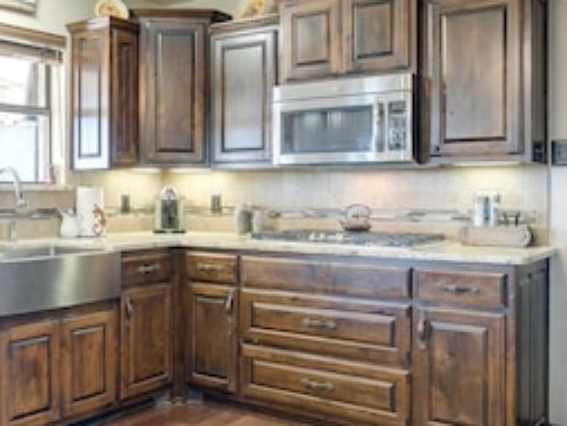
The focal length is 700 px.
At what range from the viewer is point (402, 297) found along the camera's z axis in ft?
11.1

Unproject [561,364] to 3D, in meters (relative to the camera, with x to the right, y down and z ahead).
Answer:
(1.33, 0.74, 3.73)

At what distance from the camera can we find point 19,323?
3012 mm

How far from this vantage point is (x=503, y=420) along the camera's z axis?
3.20m

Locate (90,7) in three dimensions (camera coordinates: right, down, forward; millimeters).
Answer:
(-1253, -1328, 4373)

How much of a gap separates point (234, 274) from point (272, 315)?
0.31 m

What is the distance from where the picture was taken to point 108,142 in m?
4.06

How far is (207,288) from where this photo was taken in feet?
12.8

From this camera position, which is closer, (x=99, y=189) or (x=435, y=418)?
(x=435, y=418)

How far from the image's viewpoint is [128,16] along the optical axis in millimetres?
4303

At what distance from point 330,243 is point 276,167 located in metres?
0.70

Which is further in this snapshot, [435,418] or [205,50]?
[205,50]

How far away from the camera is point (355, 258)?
3498 millimetres

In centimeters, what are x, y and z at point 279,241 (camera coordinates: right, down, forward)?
(-4, 15, 381)

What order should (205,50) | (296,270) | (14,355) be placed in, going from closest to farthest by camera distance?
1. (14,355)
2. (296,270)
3. (205,50)

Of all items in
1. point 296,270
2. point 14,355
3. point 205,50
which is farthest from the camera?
point 205,50

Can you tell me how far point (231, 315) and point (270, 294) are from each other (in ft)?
0.88

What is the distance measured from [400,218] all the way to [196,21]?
5.57 feet

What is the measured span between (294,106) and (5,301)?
1909 millimetres

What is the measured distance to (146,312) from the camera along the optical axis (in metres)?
3.76

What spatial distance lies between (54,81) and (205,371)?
1.98 meters

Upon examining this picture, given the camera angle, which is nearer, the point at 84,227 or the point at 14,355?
the point at 14,355

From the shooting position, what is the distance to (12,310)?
2963 mm
